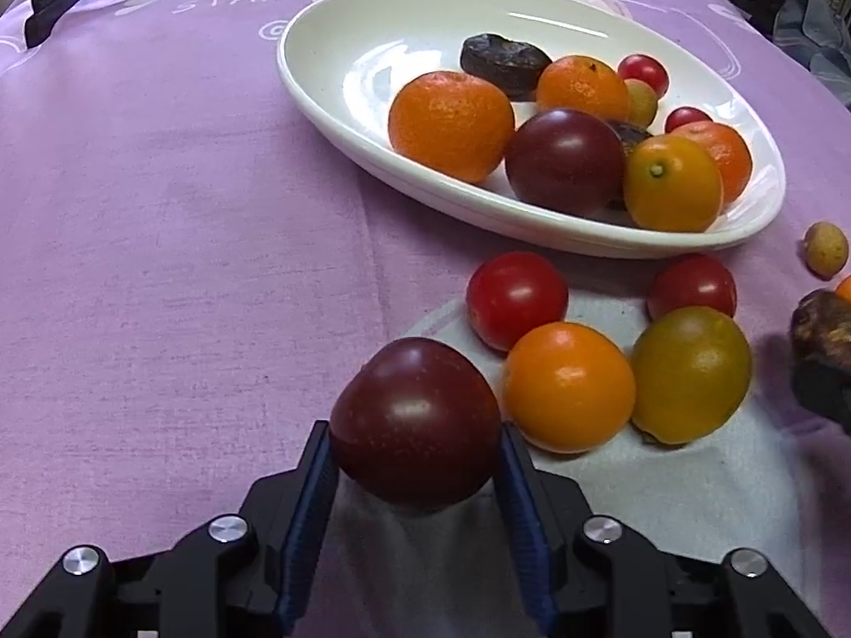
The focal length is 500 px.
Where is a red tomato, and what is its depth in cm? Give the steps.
Location: (517, 293)
Edges: (470, 321), (556, 271)
Size in pixels = sqrt((556 - 470)^2 + (321 - 271)^2) = 99 px
Actual size: about 2.9 cm
Depth = focal length * actual size / size in pixels = 500 * 2.9 / 99 = 14.6 cm
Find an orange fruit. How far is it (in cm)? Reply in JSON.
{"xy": [567, 381], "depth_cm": 11.5}
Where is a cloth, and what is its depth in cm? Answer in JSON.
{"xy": [88, 296], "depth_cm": 15.0}
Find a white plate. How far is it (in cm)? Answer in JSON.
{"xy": [360, 44], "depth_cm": 24.2}
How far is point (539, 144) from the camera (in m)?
0.150
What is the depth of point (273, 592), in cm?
6.7
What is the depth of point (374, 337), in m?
0.152
